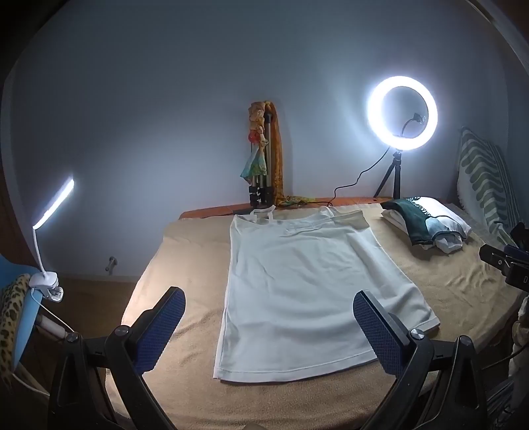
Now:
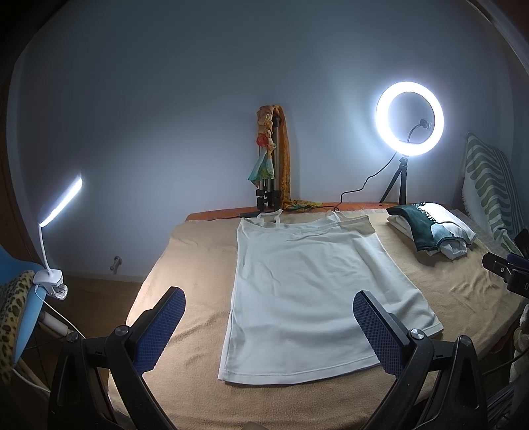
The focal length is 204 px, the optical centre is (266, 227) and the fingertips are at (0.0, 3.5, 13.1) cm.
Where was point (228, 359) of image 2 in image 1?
[223, 357]
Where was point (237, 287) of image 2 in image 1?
[231, 284]
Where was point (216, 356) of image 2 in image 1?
[211, 353]
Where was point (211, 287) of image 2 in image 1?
[204, 285]
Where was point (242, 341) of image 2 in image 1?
[237, 339]
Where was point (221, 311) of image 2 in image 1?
[215, 309]
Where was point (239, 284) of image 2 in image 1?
[233, 281]
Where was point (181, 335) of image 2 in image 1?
[176, 334]
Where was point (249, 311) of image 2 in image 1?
[243, 308]
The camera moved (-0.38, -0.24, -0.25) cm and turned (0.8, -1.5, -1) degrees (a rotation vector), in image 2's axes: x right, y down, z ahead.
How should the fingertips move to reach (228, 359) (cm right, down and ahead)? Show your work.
In image 1: (223, 357)
Lens distortion: too large to triangulate
Depth by eye ≈ 23.1 cm
Right of the camera ≈ -5.2 cm
Down from the camera ≈ 17.8 cm
Offset = (right, down, depth) − fingertips = (-5.2, 17.8, 23.1) − (0.0, 3.5, 13.1) = (-5.2, 14.3, 10.0) cm
Between the fingers? no
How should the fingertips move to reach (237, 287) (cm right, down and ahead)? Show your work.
In image 1: (231, 284)
Lens distortion: small
With the camera's turn undone = (231, 284) rotated by (-0.8, 1.5, 1) degrees = (235, 286)
Shift in x = 235 − 237 = -2 px, too small to triangulate
Depth by eye ≈ 34.6 cm
Right of the camera ≈ -5.1 cm
Down from the camera ≈ 10.5 cm
Offset = (right, down, depth) − fingertips = (-5.1, 10.5, 34.6) − (0.0, 3.5, 13.1) = (-5.1, 7.0, 21.5) cm
Between the fingers? no
